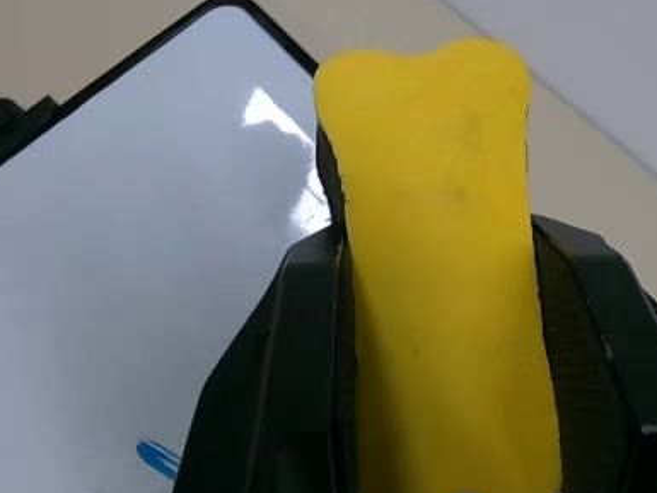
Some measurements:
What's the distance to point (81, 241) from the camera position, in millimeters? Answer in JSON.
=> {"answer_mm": 197}
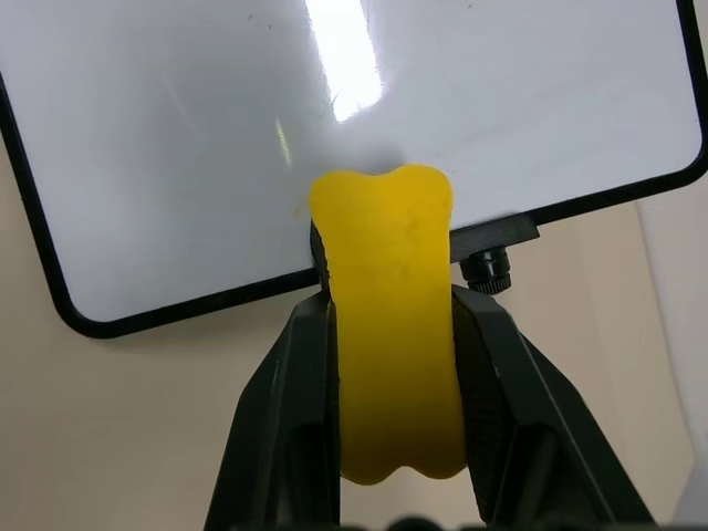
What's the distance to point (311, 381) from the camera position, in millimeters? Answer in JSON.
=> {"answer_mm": 67}
